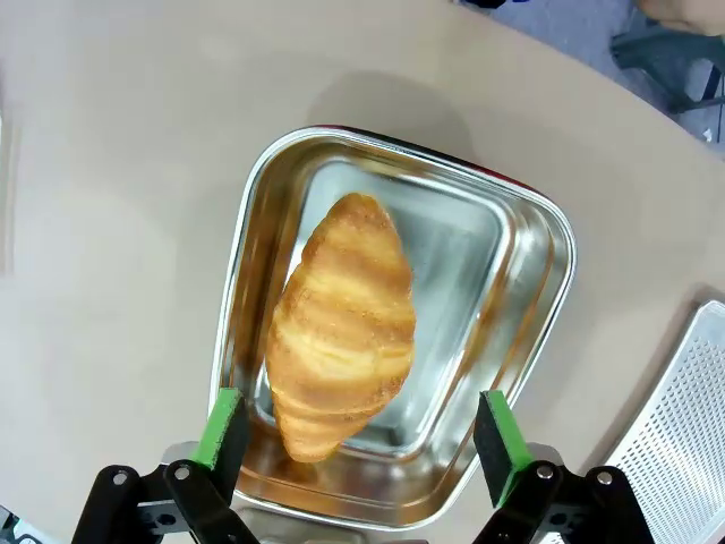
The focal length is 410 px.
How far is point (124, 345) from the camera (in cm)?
22.4
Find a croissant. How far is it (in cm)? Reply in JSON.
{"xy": [340, 324], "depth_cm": 16.7}
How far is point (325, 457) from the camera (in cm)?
21.5
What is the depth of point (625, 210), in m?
0.189
